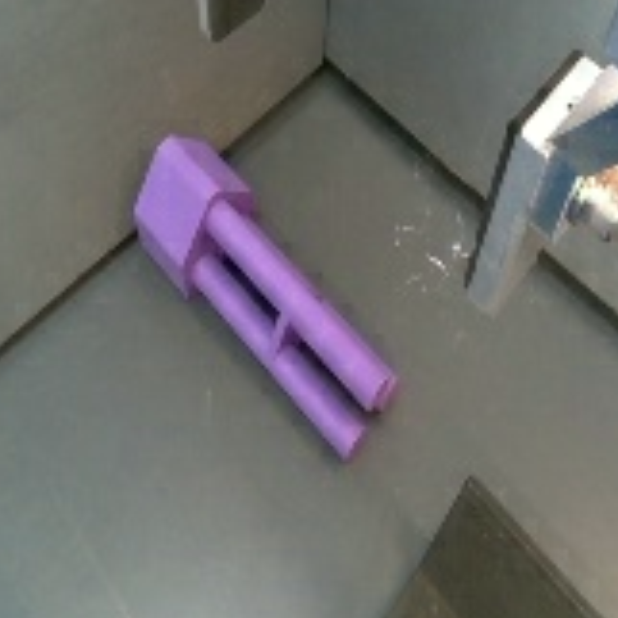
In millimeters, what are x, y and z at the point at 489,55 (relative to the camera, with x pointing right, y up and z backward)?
(106, 112, -344)

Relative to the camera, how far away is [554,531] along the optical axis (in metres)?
0.283

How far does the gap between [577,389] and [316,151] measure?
183 mm

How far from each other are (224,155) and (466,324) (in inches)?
6.57

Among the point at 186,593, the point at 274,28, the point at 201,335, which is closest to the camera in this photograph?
the point at 186,593

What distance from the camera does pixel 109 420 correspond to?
12.07 inches

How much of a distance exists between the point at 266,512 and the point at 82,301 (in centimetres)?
13.7

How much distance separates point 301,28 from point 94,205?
15.9cm

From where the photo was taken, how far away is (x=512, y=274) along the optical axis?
0.130 m

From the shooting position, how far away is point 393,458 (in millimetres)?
297

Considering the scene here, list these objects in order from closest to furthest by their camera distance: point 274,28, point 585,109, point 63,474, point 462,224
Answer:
point 585,109
point 63,474
point 462,224
point 274,28

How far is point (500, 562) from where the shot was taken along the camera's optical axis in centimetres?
25.0

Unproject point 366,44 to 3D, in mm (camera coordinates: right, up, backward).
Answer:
(38, 130, -384)

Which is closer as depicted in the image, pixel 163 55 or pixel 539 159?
pixel 539 159

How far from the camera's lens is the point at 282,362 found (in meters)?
0.299

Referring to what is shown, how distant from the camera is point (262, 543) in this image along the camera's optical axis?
0.282m

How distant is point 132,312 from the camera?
13.05 inches

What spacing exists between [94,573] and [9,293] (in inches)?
4.68

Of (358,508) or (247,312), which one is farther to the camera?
(247,312)

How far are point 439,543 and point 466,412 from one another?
61 mm

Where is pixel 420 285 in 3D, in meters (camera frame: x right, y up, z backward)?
(0.062, 0.010, -0.337)

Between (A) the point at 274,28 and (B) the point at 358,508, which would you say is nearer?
(B) the point at 358,508

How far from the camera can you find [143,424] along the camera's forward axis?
305 millimetres
